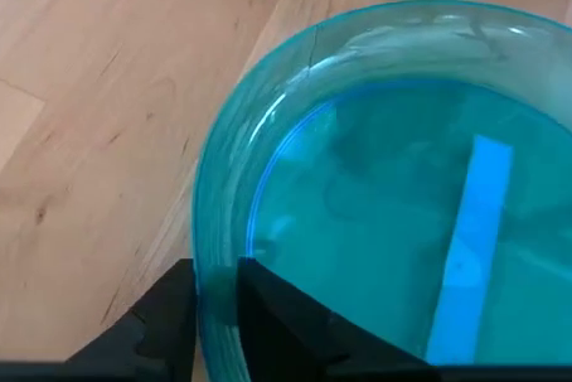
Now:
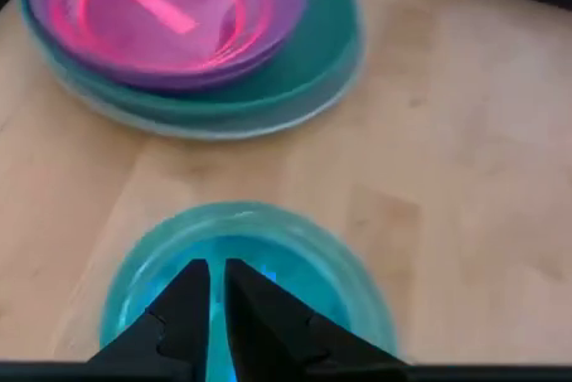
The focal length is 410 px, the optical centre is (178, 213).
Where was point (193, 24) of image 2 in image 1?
out of view
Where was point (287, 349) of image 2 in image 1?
on the gripper
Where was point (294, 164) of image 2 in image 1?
out of view
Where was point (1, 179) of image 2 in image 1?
out of view
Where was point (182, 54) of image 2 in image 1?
out of view
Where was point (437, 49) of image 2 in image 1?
out of view
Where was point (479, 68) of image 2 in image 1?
out of view
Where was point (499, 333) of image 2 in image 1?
out of view
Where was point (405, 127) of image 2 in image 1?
out of view
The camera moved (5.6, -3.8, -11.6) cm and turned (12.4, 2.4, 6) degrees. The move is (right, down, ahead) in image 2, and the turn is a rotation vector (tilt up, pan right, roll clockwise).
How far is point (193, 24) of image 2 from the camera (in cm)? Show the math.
In image 1: out of view, so can't triangulate
Depth by eye ≈ 28.8 cm
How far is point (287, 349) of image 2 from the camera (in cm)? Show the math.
In image 1: it moves with the camera, so can't triangulate
Depth by eye ≈ 6.3 cm
